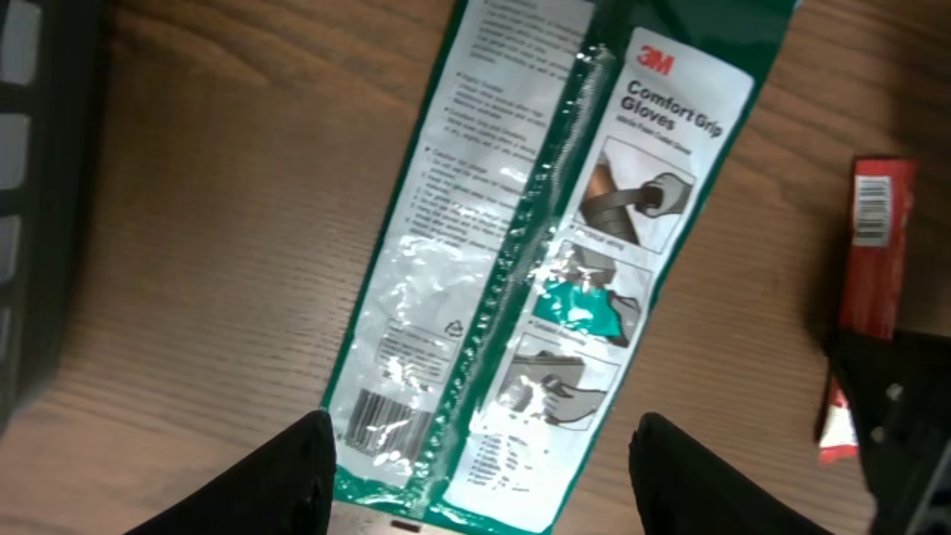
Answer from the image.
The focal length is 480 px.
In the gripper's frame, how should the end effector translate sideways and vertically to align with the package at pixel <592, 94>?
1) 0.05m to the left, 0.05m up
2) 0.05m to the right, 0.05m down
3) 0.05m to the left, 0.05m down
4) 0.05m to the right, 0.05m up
4
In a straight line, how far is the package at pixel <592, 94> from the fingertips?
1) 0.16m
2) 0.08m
1
